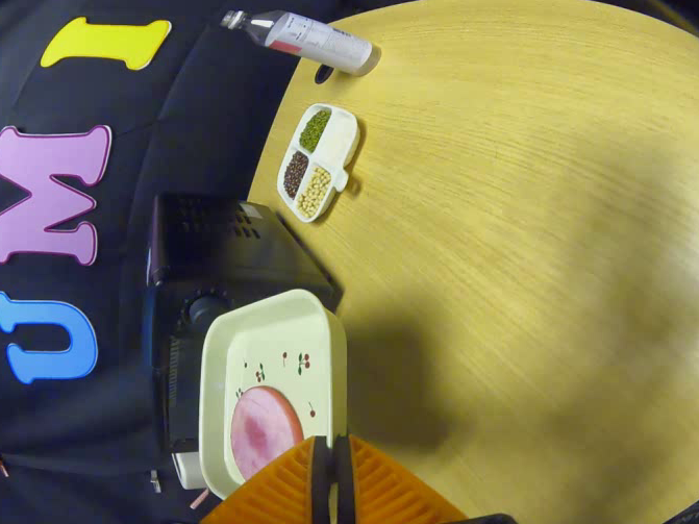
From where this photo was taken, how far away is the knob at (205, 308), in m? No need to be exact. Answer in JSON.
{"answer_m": 0.26}

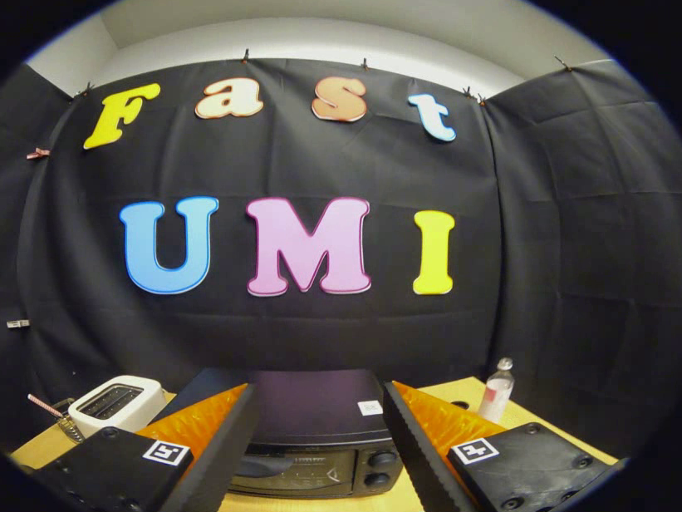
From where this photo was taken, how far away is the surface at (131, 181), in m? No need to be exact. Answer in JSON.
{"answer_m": 0.65}

